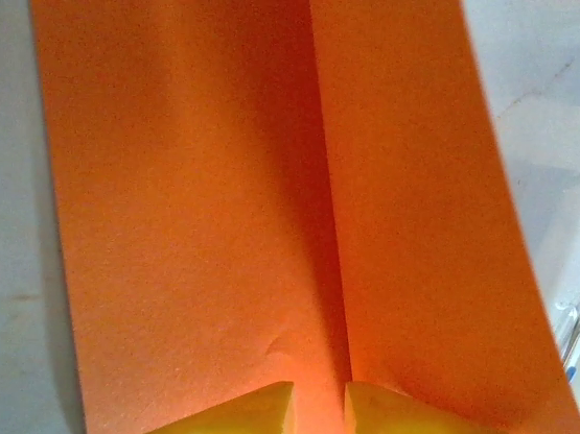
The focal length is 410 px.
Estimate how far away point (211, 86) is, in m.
0.066
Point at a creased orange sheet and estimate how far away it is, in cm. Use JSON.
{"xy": [183, 115], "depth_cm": 6.5}
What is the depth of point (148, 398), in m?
0.078
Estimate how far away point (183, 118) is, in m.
0.065
